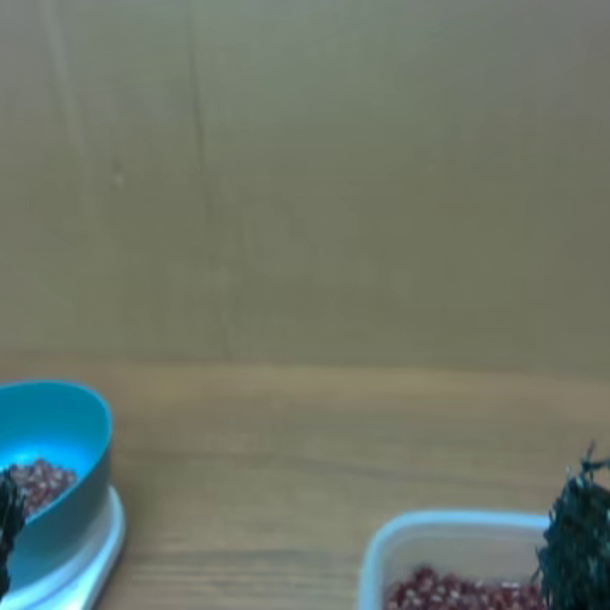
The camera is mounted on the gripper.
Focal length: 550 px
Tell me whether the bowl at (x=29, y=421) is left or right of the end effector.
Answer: left
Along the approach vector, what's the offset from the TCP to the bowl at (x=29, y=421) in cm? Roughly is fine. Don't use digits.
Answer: twenty-nine centimetres
